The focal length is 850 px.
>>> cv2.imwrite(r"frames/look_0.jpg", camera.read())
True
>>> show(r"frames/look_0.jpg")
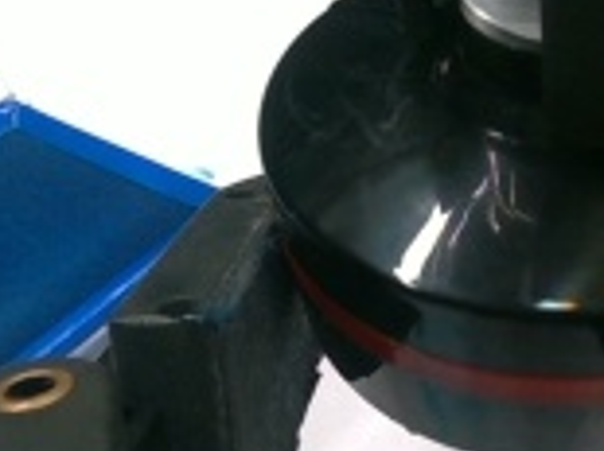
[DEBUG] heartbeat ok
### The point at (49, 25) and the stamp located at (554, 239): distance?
308 mm.

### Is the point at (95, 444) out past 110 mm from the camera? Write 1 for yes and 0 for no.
0

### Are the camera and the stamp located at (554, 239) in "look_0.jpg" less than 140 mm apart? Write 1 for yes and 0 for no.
1

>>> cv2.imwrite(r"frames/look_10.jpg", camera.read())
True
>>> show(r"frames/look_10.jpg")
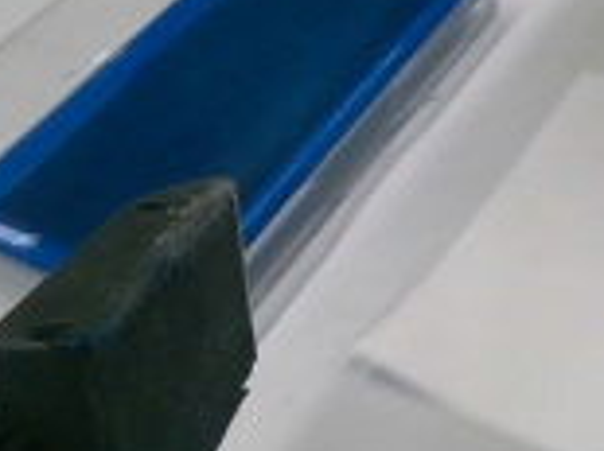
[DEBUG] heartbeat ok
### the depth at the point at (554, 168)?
200 mm.

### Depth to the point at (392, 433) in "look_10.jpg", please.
168 mm.

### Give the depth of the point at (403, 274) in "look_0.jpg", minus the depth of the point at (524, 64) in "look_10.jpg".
-164 mm.

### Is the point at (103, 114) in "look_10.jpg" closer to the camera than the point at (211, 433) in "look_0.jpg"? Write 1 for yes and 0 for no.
0

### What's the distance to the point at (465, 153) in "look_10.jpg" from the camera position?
214 mm.

